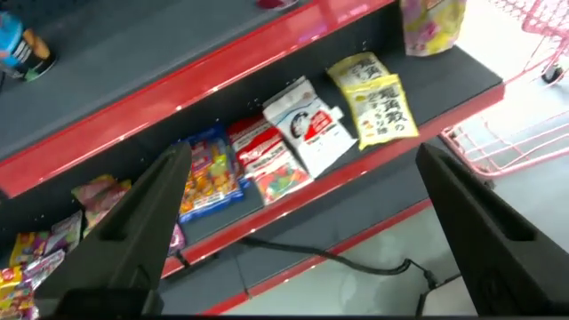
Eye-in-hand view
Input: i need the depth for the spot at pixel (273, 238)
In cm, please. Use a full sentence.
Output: The spot at pixel (273, 238) appears at a camera distance of 105.8 centimetres.
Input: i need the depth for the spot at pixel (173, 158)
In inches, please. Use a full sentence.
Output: Along the camera's viewing axis, the spot at pixel (173, 158) is 4.4 inches out.
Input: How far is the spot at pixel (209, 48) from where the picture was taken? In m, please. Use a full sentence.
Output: Looking through the camera, the spot at pixel (209, 48) is about 0.328 metres away.
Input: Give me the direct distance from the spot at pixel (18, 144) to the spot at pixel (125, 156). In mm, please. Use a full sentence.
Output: The straight-line distance between the spot at pixel (18, 144) and the spot at pixel (125, 156) is 470 millimetres.
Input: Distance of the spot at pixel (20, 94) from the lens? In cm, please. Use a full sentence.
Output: Along the camera's viewing axis, the spot at pixel (20, 94) is 40.3 centimetres out.
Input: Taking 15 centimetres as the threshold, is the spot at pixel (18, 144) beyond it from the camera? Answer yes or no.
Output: yes
